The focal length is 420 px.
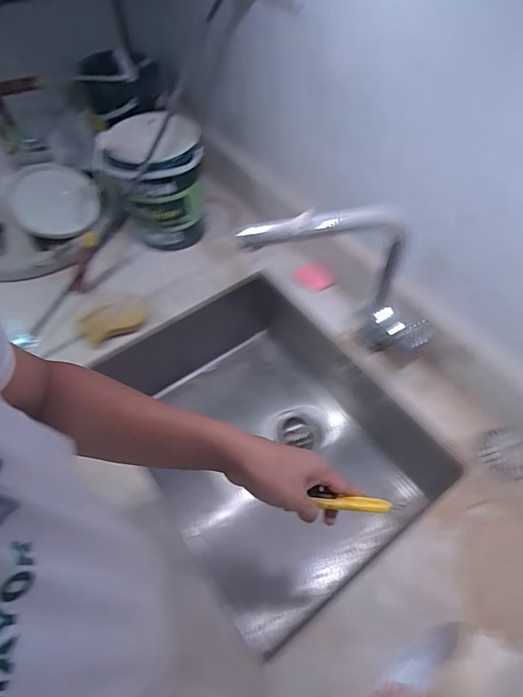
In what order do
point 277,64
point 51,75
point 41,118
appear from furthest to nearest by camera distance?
point 41,118 → point 51,75 → point 277,64

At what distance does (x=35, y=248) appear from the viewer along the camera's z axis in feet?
2.935

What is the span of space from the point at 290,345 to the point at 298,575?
1.534ft

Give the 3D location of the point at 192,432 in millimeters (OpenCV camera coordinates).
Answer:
(-73, 89, 446)

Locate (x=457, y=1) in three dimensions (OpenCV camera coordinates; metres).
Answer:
(0.267, -0.474, 0.575)

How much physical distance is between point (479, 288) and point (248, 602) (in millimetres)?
663

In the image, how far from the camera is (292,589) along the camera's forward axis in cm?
74.6

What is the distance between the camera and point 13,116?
114.8 cm

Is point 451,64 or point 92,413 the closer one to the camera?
point 92,413

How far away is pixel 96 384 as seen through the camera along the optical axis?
0.444m

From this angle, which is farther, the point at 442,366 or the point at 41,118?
the point at 41,118

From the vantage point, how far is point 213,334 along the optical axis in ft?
3.316

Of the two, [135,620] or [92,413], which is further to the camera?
[92,413]

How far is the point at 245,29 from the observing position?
0.869 metres

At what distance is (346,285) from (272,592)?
593 mm

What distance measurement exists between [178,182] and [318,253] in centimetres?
31.4

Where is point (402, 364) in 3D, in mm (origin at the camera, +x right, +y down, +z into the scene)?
(259, 29, 775)

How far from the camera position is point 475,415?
2.327ft

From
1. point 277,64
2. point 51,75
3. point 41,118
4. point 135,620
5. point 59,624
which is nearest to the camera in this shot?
point 59,624

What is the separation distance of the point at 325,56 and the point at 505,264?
1.617ft

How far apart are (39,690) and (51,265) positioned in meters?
0.801

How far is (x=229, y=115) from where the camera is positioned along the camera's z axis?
1042 millimetres

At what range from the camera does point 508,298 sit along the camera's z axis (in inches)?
25.74
